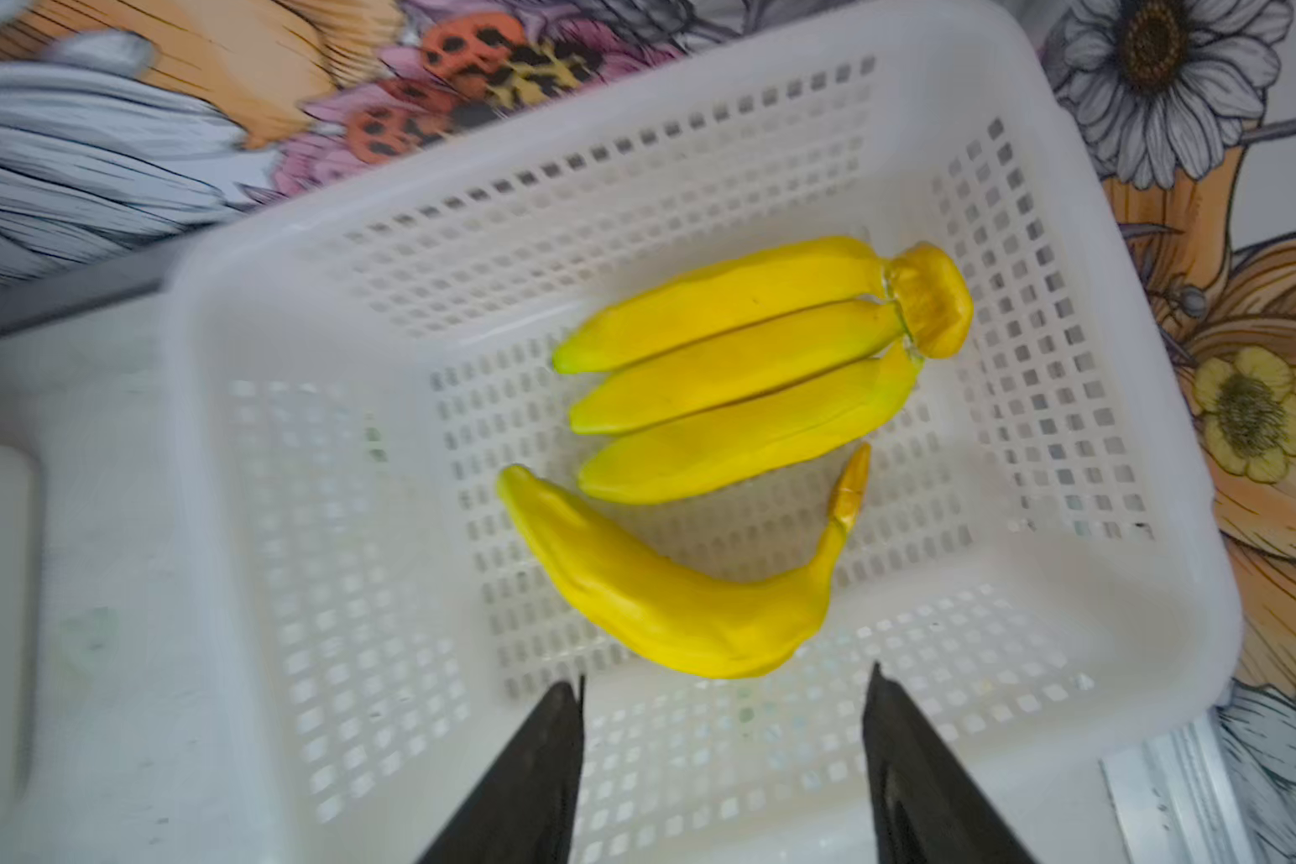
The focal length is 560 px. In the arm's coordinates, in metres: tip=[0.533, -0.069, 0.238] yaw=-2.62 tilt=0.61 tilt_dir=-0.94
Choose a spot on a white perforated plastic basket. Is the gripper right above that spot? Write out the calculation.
White perforated plastic basket: at (718, 119)
Going straight down, the gripper lands at: (756, 546)
Error right in the picture ≈ -0.015 m
Error up in the picture ≈ 0.181 m
Picture right, in the arm's axes = (cos(yaw), sin(yaw)) = (cos(-2.62), sin(-2.62)) = (-0.867, -0.498)
Picture up, in the arm's axes = (-sin(yaw), cos(yaw)) = (0.498, -0.867)
Move = error right × picture right + error up × picture up = -0.015 × (-0.867, -0.498) + 0.181 × (0.498, -0.867) = (0.103, -0.149) m
Target = tip + move = (0.533, -0.069) + (0.103, -0.149) = (0.636, -0.218) m
Length of the move = √(0.103² + (-0.149)²) = 0.181 m
Lined up (within 0.02 m)? 0.181 ≥ 0.02, so no
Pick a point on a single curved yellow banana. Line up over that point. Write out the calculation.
Single curved yellow banana: at (673, 597)
Going straight down, the gripper lands at: (756, 546)
Error right in the picture ≈ -0.034 m
Error up in the picture ≈ -0.014 m
Picture right, in the arm's axes = (cos(yaw), sin(yaw)) = (cos(-2.62), sin(-2.62)) = (-0.867, -0.498)
Picture up, in the arm's axes = (-sin(yaw), cos(yaw)) = (0.498, -0.867)
Move = error right × picture right + error up × picture up = -0.034 × (-0.867, -0.498) + (-0.014) × (0.498, -0.867) = (0.023, 0.029) m
Target = tip + move = (0.533, -0.069) + (0.023, 0.029) = (0.556, -0.040) m
Length of the move = √(0.023² + 0.029²) = 0.037 m
Lined up to begin with (within 0.02 m)? 0.037 ≥ 0.02, so no
